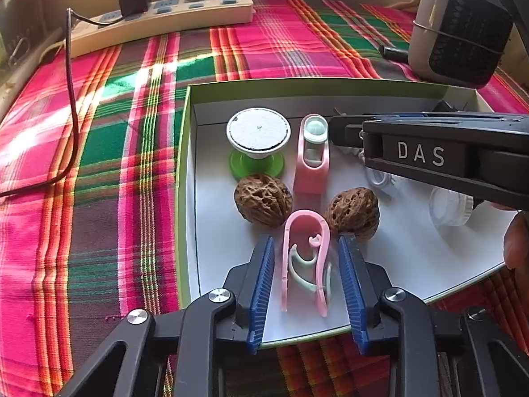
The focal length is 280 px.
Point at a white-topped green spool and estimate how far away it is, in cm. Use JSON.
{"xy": [258, 136], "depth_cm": 13.9}
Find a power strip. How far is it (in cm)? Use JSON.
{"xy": [157, 15], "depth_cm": 25.4}
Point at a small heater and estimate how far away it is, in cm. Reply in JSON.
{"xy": [456, 38], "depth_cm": 22.3}
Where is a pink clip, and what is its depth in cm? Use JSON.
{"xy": [305, 262], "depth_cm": 12.3}
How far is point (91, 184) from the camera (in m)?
0.141
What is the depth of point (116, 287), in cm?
10.9
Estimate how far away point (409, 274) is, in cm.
13.8
